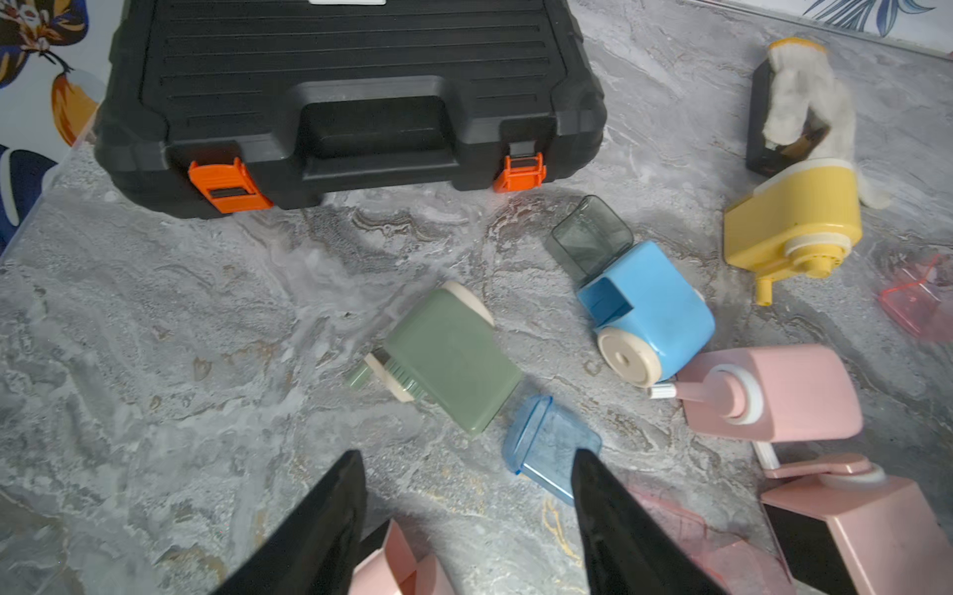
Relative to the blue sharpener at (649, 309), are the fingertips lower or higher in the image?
lower

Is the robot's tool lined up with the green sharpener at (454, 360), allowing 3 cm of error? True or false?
false

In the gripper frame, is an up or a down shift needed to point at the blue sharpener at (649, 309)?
down

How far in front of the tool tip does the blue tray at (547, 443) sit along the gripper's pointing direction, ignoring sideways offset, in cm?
9.4 cm

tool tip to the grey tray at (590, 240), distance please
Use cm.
25.2 cm

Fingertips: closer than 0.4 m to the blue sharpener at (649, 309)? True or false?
true

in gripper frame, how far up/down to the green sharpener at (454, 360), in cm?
4.9 cm down

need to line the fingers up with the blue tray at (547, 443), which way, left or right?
right

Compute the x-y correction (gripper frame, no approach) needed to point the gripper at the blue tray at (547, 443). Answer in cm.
5.3 cm right, 10.7 cm down

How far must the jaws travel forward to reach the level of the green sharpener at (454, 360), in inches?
4.1 in

